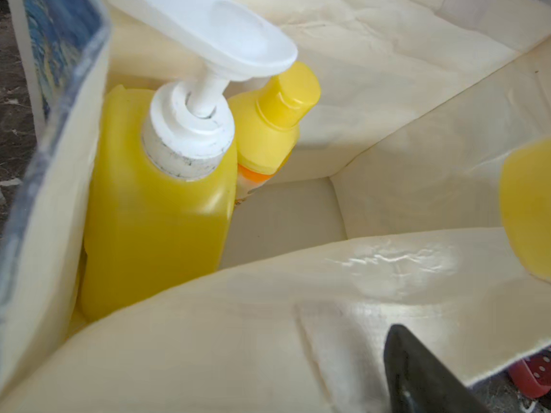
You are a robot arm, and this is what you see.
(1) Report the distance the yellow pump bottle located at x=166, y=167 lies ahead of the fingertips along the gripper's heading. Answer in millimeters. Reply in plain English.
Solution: Along the gripper's pointing direction, the yellow pump bottle located at x=166, y=167 lies ahead of the fingertips by 49 millimeters.
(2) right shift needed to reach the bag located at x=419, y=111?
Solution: Yes.
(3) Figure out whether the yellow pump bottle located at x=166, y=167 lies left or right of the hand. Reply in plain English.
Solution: To line up with the yellow pump bottle located at x=166, y=167, the gripper must shift left.
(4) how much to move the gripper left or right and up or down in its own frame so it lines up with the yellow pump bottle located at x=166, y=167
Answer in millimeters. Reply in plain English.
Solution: To line the gripper up with the yellow pump bottle located at x=166, y=167 in its own frame, it should move 34 millimeters to the left and 28 millimeters up.
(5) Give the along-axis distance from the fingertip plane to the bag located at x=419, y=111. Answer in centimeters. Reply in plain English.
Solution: The remaining forward travel before the fingers are even with the bag located at x=419, y=111 is 25.4 centimeters.
